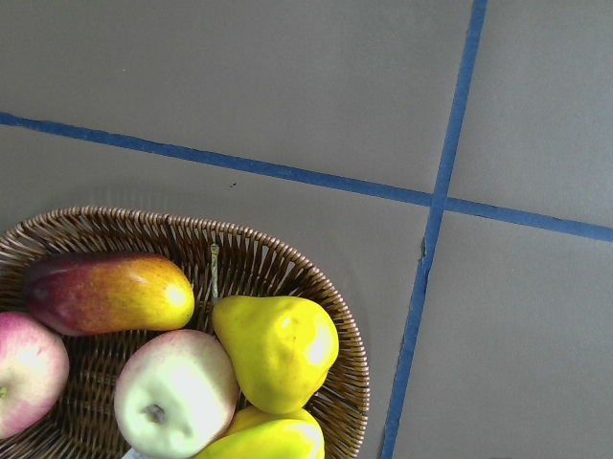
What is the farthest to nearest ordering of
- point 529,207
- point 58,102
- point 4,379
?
point 58,102
point 529,207
point 4,379

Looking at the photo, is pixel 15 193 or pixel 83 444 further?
pixel 15 193

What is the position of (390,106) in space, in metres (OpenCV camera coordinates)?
(0.064, -0.094, 0.342)

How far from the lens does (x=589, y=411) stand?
32.9 cm

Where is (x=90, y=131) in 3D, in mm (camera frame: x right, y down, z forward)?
(-178, -79, 362)

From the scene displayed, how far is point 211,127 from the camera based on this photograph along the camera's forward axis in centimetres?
35.4

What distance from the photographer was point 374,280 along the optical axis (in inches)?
13.47

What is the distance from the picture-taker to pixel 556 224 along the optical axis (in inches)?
13.05

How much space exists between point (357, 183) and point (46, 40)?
284 mm

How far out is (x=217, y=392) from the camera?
0.284 metres

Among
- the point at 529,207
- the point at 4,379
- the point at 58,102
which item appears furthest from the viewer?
the point at 58,102

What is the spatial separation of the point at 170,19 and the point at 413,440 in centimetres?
38.4

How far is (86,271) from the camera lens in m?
0.295

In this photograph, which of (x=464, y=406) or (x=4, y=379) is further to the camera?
(x=464, y=406)

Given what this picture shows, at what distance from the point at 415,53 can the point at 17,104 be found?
1.073 feet

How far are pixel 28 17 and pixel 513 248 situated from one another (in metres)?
0.435

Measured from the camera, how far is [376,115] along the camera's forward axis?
0.343 metres

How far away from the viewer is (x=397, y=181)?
13.43 inches

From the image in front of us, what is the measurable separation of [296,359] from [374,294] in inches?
3.97

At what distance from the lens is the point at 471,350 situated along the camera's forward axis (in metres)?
0.336

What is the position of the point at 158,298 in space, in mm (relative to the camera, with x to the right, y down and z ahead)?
(-100, 48, 298)

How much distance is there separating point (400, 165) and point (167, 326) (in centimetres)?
20.8
